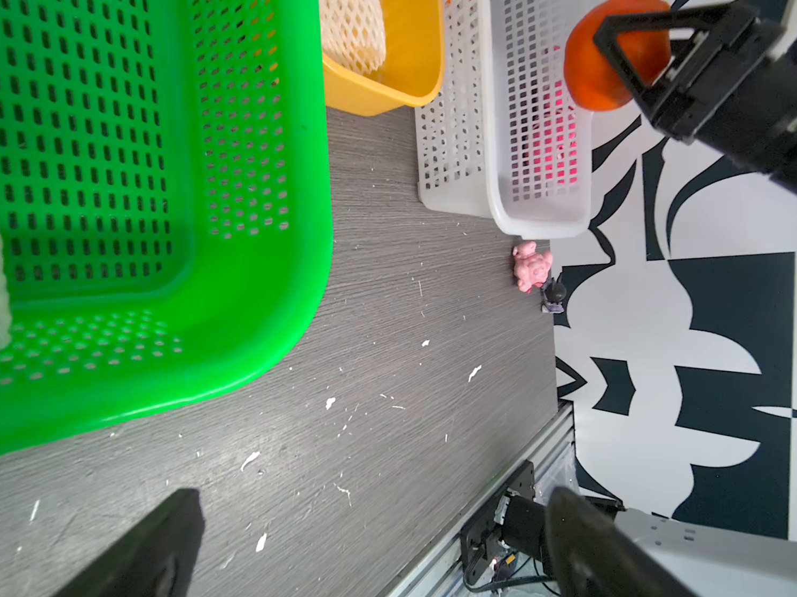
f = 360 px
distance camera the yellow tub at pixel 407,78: 0.304 m.
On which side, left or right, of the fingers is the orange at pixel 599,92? Right.
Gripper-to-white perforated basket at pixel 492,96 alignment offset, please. Right: 0.098 m, then up: 0.100 m.
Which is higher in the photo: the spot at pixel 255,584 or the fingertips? The fingertips.
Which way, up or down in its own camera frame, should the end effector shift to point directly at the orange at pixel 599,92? Up.
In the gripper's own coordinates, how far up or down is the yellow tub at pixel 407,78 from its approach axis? Up: 0.114 m.
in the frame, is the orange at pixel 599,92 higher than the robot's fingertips Yes.
